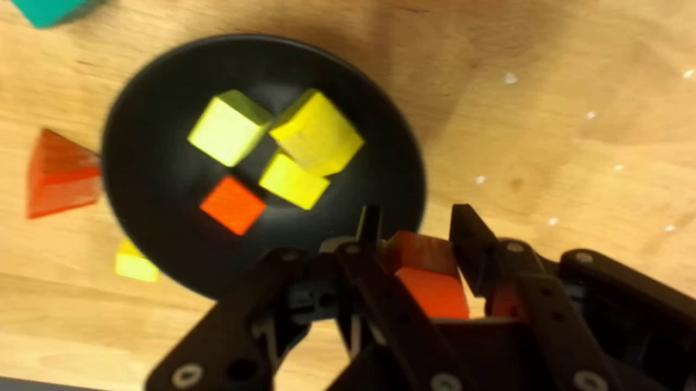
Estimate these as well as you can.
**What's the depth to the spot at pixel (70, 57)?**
9.3 inches

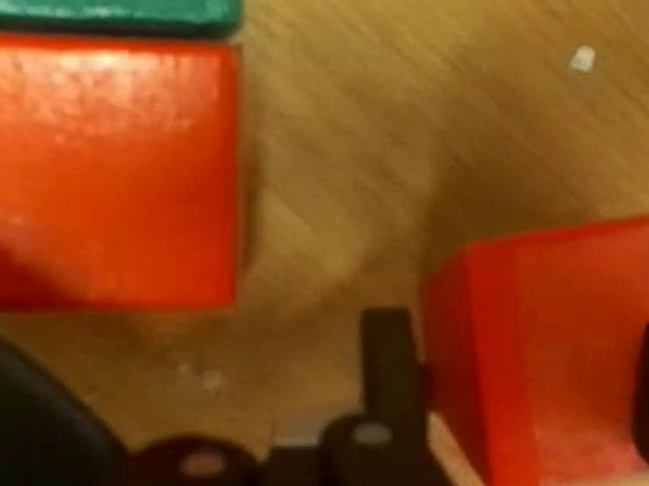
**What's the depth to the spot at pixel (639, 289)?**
6.5 inches

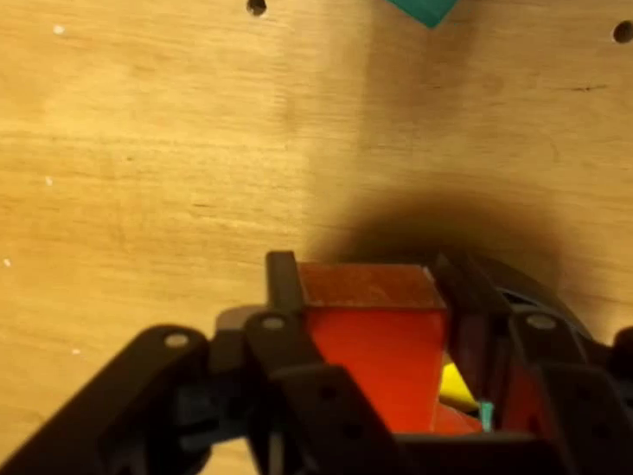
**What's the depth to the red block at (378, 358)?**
6.0 inches

